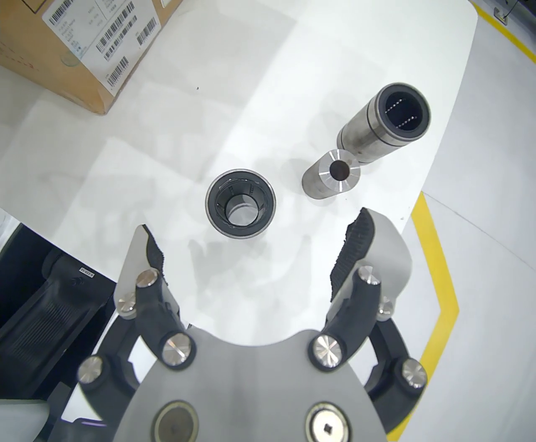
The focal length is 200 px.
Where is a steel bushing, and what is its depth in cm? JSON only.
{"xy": [330, 173], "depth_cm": 17.3}
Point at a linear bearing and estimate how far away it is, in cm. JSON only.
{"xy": [382, 121], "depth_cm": 15.3}
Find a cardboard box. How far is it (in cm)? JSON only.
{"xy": [63, 49], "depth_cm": 13.7}
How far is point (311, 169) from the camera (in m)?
0.19
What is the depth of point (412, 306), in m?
0.79
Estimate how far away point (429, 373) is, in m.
0.77
